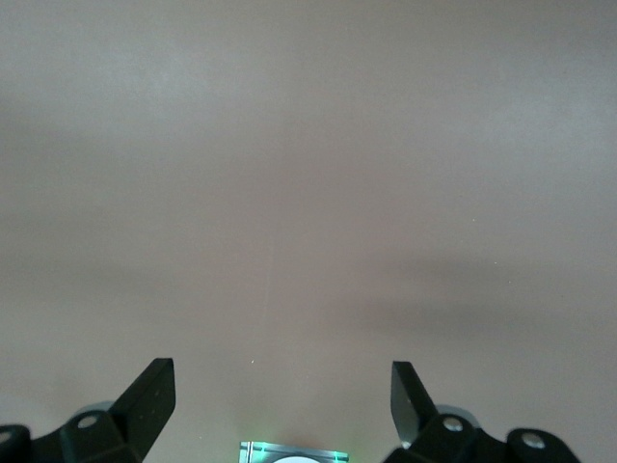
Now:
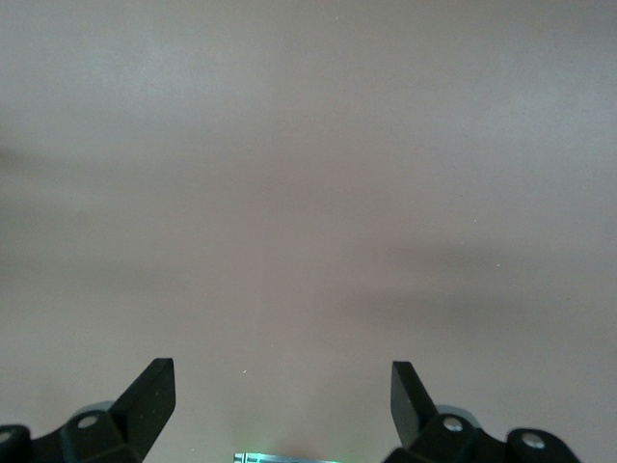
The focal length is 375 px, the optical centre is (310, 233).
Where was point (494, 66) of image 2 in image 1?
[492, 75]
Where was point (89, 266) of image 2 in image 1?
[107, 258]
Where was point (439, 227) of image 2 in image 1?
[439, 225]
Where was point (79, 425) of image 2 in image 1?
on the gripper
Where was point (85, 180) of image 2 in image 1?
[106, 176]
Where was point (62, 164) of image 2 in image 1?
[85, 161]
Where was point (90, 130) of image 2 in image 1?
[113, 129]
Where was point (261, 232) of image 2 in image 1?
[271, 228]
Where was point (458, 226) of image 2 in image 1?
[458, 225]
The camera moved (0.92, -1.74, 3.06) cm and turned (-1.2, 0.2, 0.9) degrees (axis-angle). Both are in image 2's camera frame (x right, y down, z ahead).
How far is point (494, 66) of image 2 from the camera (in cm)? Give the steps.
Same point in image 1: (492, 75)
Lens distortion: small
Corrected for the turn = (492, 75) rotated by (1.2, -0.2, -0.9) degrees = (489, 63)
Parallax in x = 489 - 494 = -5 px, too small to triangulate
Estimated depth ~ 49.7 cm
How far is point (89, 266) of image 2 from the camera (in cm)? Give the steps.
Same point in image 1: (107, 258)
Lens distortion: small
Corrected for the turn = (107, 258) rotated by (1.2, -0.2, -0.9) degrees = (106, 253)
Parallax in x = 106 - 89 = 17 px
Pixels from centre = 106 - 310 = -204 px
Depth = (focal length * move right - pixels from centre * move ahead) / parallax = (375 * 0.92 - (-204) * 3.06) / 17 = (345 - (-624.24)) / 17 = 969.24 / 17 = 57.0 cm
